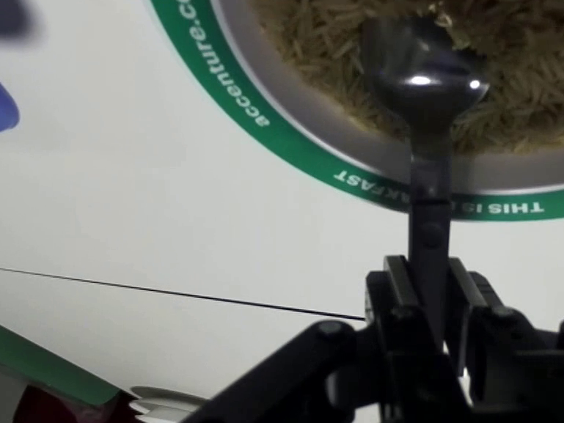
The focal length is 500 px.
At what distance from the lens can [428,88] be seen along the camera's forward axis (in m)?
0.134

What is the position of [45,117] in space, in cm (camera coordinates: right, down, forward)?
(-11.8, -4.7, 26.7)

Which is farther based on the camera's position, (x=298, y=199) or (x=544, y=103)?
(x=298, y=199)

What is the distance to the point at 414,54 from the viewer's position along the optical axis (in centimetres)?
13.0

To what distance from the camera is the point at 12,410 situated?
78.73 inches

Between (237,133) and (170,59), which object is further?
(237,133)

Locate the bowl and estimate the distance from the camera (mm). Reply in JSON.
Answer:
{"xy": [298, 146], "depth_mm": 157}

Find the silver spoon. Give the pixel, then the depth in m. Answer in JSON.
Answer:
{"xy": [429, 148], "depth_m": 0.145}

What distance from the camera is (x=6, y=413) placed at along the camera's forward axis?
2001 millimetres

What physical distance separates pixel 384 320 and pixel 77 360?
83.8 centimetres

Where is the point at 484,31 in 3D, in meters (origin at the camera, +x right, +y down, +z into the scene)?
(0.051, -0.045, 0.124)

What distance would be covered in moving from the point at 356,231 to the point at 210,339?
320 mm

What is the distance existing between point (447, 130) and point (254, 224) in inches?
7.10

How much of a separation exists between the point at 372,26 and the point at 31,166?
25.3 centimetres

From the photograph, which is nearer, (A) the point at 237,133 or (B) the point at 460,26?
(B) the point at 460,26

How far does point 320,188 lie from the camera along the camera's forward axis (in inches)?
10.23

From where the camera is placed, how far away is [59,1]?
200mm

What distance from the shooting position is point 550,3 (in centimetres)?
11.2

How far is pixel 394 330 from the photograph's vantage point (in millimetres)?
113

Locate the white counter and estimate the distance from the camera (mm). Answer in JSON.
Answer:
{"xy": [121, 181], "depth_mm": 304}
